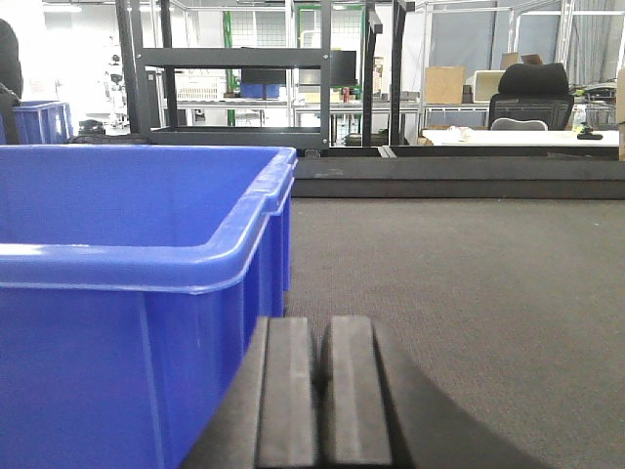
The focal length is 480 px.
Camera distance of the blue bin at pixel (x=136, y=284)?
Answer: 8.3 inches
Camera distance of the surface at (x=593, y=321)?
Answer: 19.4 inches
Camera distance of the conveyor at pixel (x=459, y=292)?
Answer: 22.3 inches
Camera distance of the surface at (x=308, y=419)?
Answer: 3.1 inches
Camera distance of the surface at (x=401, y=274)?
Answer: 24.5 inches
